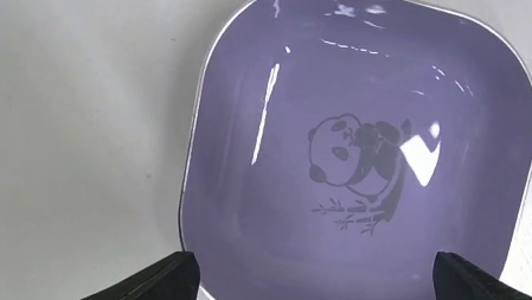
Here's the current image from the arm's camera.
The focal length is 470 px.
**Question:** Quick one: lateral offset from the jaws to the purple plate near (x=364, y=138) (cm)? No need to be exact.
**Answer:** 2 right

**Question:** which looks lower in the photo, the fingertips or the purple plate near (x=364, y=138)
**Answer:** the fingertips

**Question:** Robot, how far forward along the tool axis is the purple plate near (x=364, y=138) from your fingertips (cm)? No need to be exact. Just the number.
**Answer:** 8

